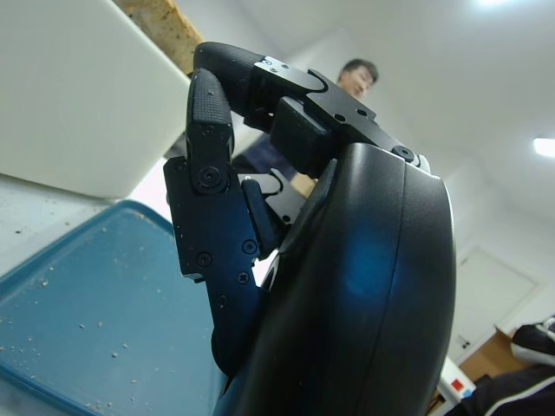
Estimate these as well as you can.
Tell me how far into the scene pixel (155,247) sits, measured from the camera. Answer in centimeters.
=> 27.8
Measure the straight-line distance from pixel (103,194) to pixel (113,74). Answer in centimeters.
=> 12.8
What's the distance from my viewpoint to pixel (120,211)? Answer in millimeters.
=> 281
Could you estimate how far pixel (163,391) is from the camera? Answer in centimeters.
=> 16.4
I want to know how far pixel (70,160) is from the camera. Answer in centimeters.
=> 22.6
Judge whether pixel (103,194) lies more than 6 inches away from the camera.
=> yes
